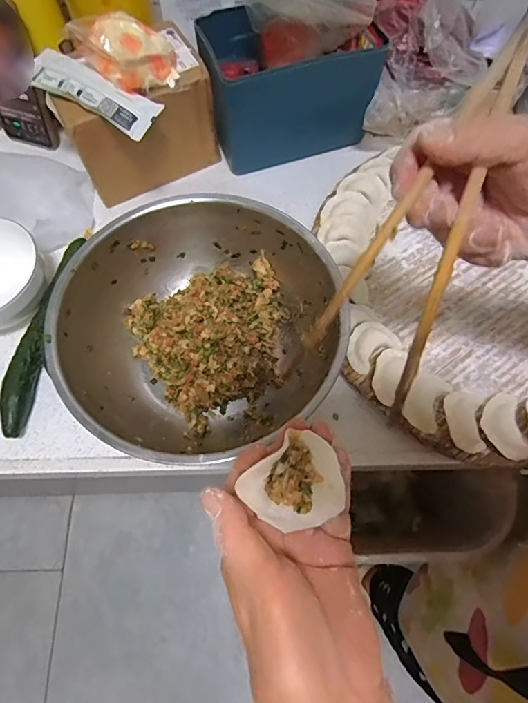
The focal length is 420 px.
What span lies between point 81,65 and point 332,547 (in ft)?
1.67

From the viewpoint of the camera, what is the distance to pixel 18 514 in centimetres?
119.5

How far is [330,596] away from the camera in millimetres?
213

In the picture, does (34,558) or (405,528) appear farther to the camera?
(34,558)

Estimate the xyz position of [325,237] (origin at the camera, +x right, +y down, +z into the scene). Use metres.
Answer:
(0.073, -0.135, 0.496)

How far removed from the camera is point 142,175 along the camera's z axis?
1.767 ft

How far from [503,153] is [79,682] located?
4.285 ft

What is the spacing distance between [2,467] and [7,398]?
0.226ft

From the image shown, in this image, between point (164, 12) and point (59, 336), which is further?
point (164, 12)

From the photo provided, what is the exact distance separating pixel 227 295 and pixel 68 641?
105.0cm

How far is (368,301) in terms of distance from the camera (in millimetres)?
476

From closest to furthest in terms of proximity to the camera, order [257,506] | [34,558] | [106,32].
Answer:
[257,506]
[106,32]
[34,558]

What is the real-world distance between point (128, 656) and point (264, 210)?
3.724 feet

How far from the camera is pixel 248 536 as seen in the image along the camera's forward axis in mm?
205

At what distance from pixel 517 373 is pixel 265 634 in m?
0.39

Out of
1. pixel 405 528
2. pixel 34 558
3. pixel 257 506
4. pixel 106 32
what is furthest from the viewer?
pixel 34 558

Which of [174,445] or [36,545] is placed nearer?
[174,445]

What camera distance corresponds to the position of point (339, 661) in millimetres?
185

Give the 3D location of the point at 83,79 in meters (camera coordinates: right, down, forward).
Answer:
(-0.187, -0.281, 0.434)

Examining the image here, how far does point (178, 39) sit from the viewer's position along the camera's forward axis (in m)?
0.49

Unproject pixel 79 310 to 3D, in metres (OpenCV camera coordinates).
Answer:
(-0.181, -0.040, 0.414)

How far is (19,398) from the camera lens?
0.42 meters

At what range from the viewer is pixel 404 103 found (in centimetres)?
53.1
